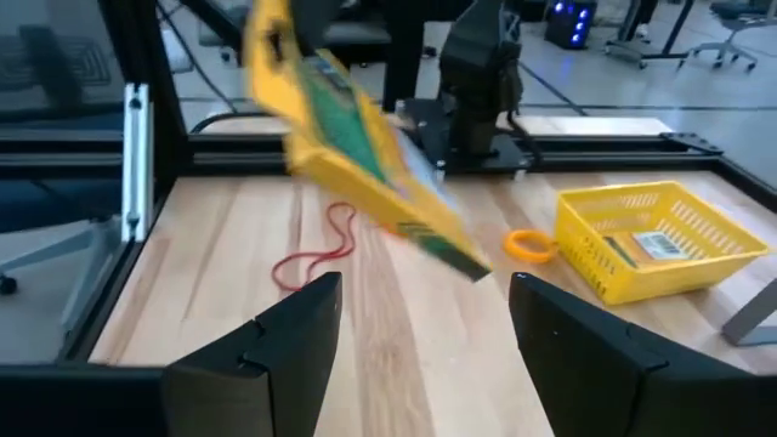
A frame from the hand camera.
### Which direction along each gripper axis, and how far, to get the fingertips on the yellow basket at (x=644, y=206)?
It's 265 mm right, 80 mm down and 306 mm forward in the gripper's frame.

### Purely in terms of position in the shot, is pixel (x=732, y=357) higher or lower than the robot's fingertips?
In the shot, pixel (x=732, y=357) appears lower than the robot's fingertips.

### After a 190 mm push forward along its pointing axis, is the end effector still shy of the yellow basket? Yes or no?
yes

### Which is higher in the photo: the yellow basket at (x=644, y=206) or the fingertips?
In the photo, the yellow basket at (x=644, y=206) appears higher than the fingertips.

